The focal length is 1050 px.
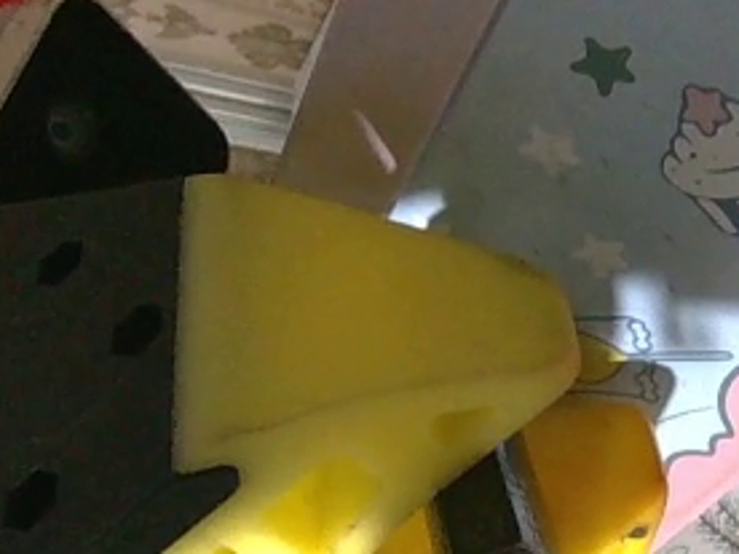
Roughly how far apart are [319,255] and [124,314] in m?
0.019

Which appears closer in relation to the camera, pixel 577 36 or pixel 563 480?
pixel 577 36

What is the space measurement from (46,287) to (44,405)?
1.5 centimetres

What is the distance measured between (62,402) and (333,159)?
0.046m

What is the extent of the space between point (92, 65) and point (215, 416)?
102 millimetres

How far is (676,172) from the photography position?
10.3cm

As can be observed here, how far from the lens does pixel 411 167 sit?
0.399ft

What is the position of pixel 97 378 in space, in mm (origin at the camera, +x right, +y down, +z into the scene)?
(-24, 10, 101)

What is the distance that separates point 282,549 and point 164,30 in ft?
2.673

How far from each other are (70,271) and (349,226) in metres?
0.028

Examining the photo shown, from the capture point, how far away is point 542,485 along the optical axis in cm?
12.2

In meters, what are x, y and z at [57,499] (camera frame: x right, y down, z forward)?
(-0.027, 0.019, 0.095)

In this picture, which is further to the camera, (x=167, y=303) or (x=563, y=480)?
(x=563, y=480)

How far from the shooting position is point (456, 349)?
100mm

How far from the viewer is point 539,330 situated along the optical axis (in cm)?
10.5

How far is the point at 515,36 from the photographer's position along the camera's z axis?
10.2 centimetres

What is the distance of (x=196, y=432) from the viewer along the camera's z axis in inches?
3.57

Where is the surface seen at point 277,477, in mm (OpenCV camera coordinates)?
(-8, 18, 93)

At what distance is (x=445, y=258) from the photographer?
0.355 feet

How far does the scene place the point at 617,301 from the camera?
0.117 meters
